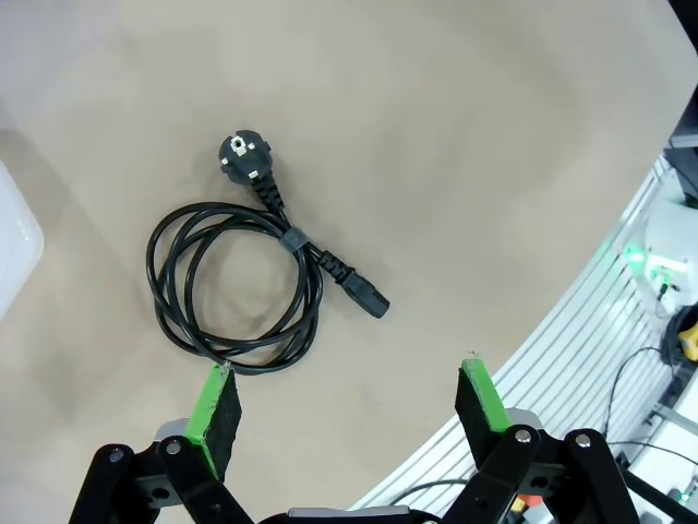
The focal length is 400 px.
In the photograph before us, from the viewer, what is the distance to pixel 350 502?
1.102 feet

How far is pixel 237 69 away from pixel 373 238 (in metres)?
0.170

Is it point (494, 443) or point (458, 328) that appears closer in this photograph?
point (494, 443)

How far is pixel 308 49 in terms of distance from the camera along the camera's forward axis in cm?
27.6

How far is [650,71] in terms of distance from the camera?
360 mm

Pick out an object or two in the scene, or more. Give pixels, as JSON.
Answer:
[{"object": "coiled black power cable", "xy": [231, 286]}, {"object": "clear plastic bin", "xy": [12, 246]}]

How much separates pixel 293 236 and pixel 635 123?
1.373 ft

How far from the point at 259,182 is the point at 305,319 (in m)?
0.103

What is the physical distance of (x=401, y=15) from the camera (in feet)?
0.942

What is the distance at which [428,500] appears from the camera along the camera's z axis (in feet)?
1.754

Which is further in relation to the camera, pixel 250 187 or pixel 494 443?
pixel 250 187

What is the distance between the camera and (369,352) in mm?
319

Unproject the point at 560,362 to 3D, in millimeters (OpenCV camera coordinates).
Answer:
(339, 148, 555)

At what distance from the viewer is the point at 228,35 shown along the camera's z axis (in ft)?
0.856

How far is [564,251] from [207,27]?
37.9 centimetres

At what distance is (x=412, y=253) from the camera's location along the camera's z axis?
316mm

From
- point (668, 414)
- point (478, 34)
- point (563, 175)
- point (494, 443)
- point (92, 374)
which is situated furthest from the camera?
point (668, 414)

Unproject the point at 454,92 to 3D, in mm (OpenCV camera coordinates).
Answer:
(91, -151, 306)
